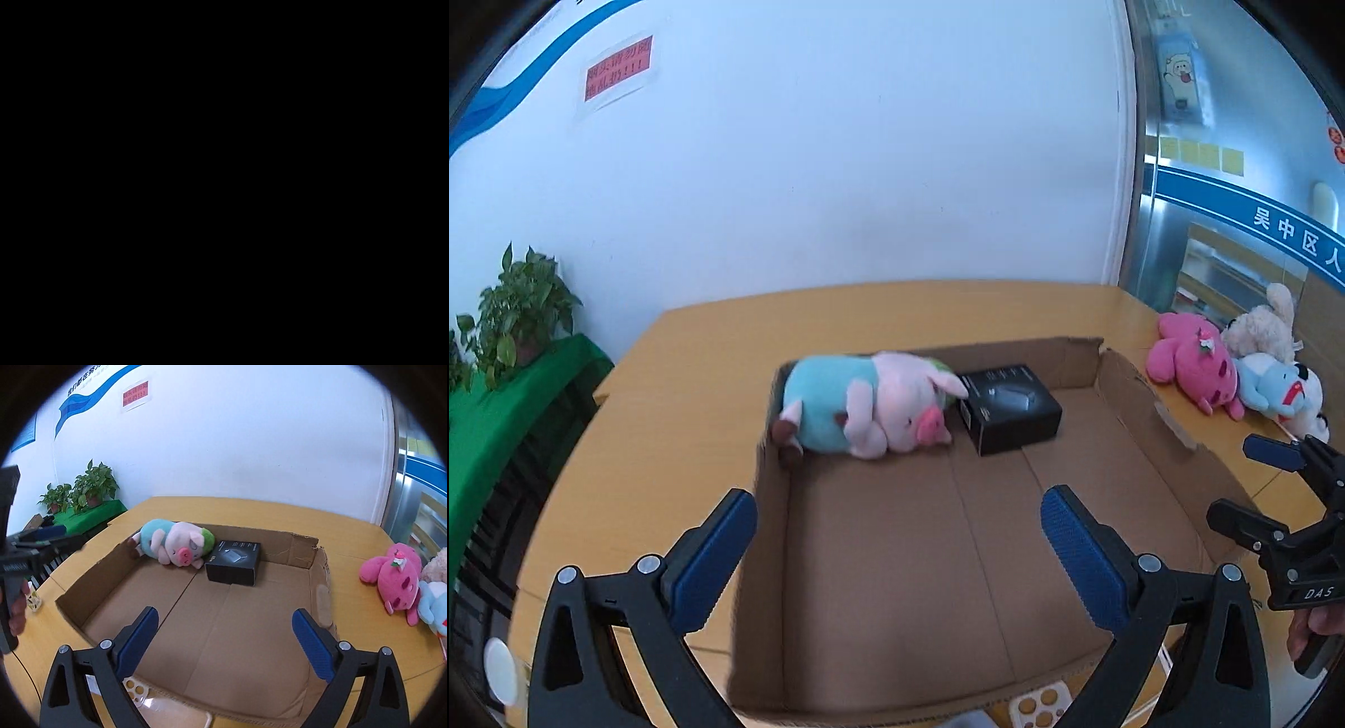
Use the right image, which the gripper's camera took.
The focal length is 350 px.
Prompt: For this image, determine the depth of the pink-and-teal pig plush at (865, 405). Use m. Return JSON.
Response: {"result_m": 0.313}

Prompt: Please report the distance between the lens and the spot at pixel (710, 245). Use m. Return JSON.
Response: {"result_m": 0.703}

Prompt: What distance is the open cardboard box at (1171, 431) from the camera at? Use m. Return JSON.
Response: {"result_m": 0.288}

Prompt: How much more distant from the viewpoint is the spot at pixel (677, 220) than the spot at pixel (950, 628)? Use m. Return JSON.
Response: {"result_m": 0.427}

